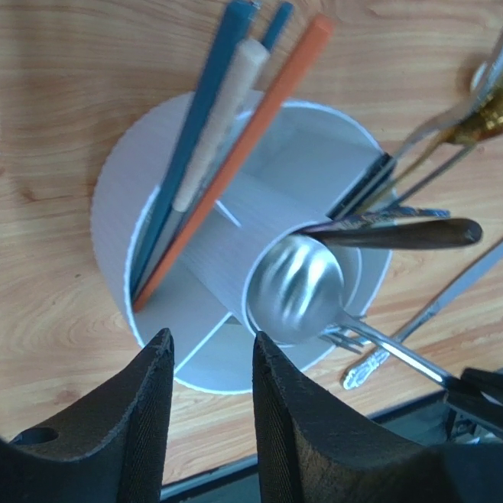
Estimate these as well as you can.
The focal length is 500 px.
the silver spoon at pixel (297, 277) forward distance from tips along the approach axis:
0.055 m
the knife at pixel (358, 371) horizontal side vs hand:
right
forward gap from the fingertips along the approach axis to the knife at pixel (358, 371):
0.147 m
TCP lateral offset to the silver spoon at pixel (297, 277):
right by 0.035 m
